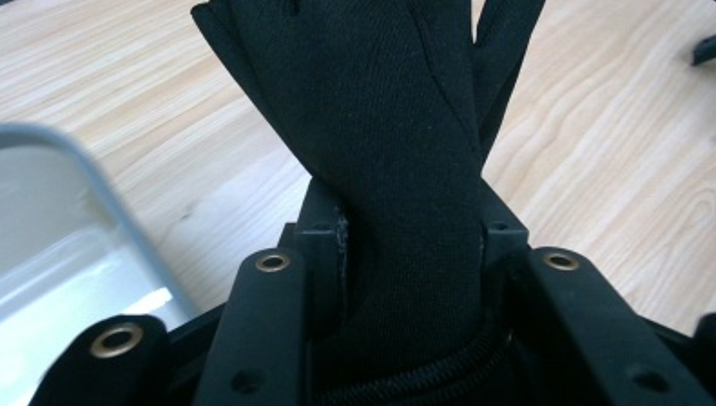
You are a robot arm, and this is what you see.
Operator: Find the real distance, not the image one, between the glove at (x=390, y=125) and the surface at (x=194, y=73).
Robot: 27.0 cm
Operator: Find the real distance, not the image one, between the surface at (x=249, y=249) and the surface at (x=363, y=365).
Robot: 17.2 cm
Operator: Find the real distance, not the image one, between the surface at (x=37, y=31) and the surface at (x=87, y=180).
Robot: 19.1 cm
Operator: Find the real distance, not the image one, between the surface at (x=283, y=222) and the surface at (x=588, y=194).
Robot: 21.8 cm
